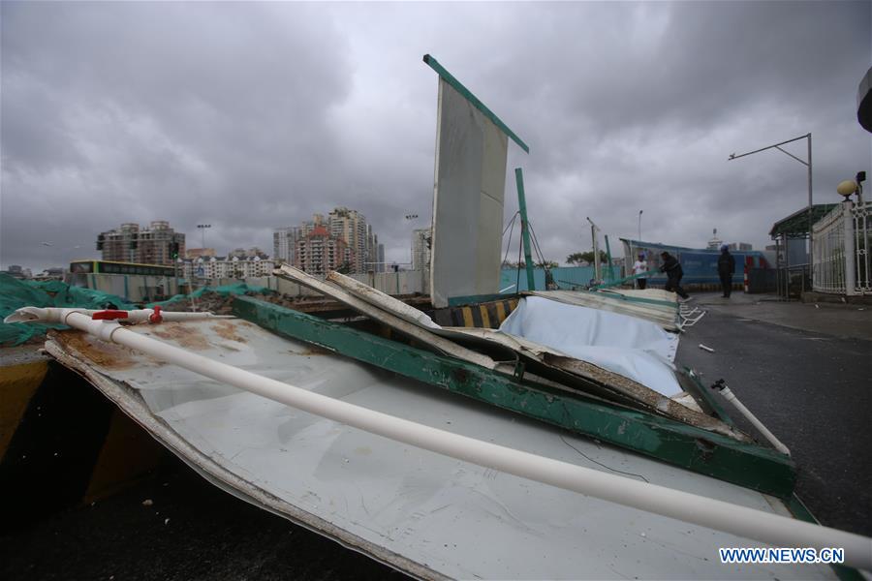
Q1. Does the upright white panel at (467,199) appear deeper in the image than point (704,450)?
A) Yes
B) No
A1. A)

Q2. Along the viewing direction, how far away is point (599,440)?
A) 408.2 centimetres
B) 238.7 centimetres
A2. B)

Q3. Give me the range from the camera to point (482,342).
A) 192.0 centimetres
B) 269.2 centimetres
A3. B)

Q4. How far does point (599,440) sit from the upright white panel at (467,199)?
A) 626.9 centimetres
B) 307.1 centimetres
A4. B)

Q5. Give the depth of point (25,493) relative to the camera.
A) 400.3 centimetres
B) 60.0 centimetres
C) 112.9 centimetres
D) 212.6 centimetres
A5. D)

